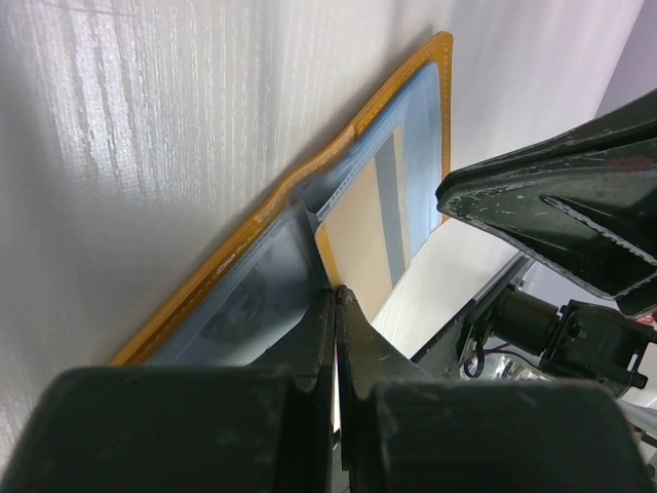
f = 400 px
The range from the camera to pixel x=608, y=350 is 15.2 inches.
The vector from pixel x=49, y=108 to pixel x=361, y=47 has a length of 3.4 inches.
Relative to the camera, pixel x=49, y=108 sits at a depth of 2.6 inches.
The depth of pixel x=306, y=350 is 3.5 inches.
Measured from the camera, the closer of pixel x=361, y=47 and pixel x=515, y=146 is pixel x=361, y=47.
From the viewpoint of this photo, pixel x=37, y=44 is 2.4 inches away.
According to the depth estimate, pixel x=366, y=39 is 4.7 inches from the camera.
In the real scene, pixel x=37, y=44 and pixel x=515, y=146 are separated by 12.0 inches, point to point.
